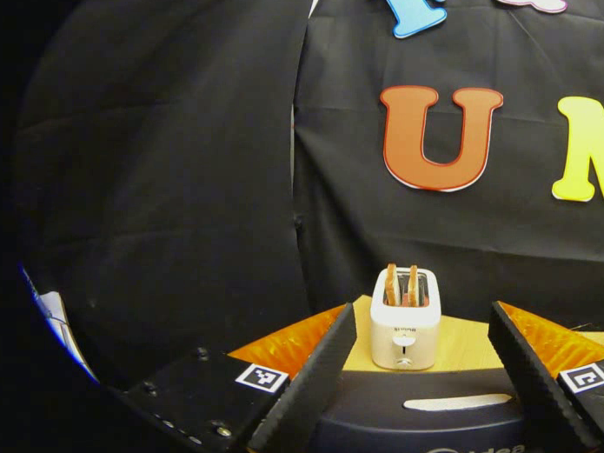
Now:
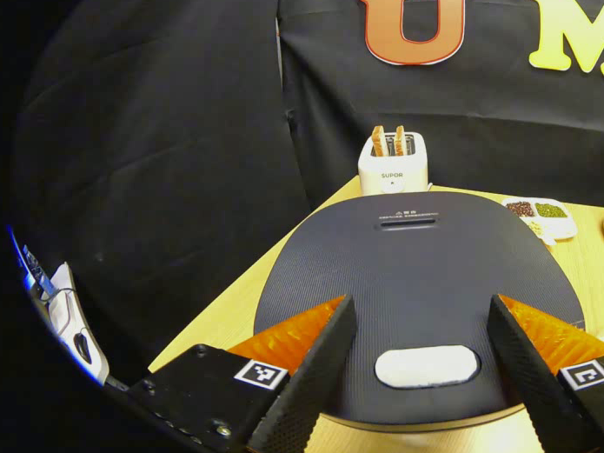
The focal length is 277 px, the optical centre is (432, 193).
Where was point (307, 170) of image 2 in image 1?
[311, 278]
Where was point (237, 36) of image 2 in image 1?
[250, 122]
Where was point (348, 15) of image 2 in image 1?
[368, 118]
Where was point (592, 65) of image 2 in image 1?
out of view
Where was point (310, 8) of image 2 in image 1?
[329, 103]
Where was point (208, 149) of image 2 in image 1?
[209, 243]
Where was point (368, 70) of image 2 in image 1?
[383, 189]
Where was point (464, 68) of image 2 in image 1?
[484, 197]
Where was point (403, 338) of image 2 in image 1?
out of view
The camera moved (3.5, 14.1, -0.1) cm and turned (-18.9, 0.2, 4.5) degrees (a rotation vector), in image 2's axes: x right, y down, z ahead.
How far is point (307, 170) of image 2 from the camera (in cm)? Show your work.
Same point in image 1: (311, 278)
Lens distortion: too large to triangulate
Depth ≈ 84.6 cm
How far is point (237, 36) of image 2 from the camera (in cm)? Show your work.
Same point in image 1: (250, 122)
Lens distortion: too large to triangulate
Depth ≈ 49.6 cm
